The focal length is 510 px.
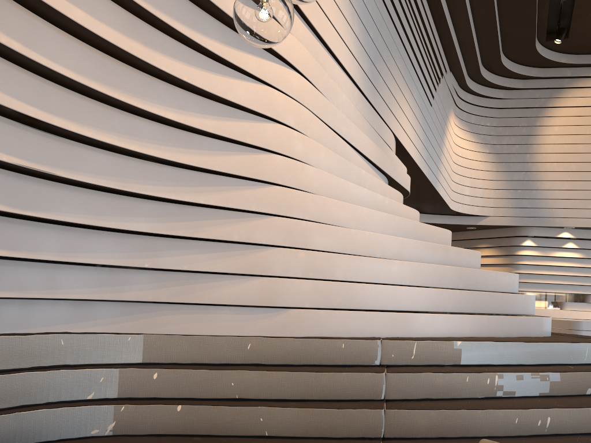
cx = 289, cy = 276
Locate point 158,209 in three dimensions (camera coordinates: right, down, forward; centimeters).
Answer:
(-69, -35, 266)

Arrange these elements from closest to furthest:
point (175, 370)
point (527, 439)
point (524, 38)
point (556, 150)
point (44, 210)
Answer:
point (44, 210) → point (175, 370) → point (527, 439) → point (524, 38) → point (556, 150)

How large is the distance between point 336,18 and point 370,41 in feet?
2.97

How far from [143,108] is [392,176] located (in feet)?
10.3

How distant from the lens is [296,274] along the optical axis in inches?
121

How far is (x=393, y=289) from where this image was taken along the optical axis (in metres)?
3.48

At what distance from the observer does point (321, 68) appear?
340cm

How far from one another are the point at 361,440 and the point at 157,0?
2.40 m

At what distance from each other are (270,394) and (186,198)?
1.17 m

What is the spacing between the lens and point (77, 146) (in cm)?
227

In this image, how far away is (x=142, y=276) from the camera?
2.75m

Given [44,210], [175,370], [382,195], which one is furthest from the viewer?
[382,195]

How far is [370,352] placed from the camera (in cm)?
316

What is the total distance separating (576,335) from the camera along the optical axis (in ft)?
14.8

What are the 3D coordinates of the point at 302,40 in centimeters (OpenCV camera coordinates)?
(8, -147, 317)

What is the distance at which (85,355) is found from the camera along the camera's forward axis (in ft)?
8.66

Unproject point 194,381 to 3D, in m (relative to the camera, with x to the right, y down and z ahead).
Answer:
(-0.52, 0.57, 2.78)

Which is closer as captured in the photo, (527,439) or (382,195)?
(527,439)

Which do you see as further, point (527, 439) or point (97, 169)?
point (527, 439)

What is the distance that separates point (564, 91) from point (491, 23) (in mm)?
2824

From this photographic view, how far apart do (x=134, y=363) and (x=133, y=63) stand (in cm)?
152

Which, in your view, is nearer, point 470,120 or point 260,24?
point 260,24

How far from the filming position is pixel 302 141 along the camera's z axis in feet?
10.3
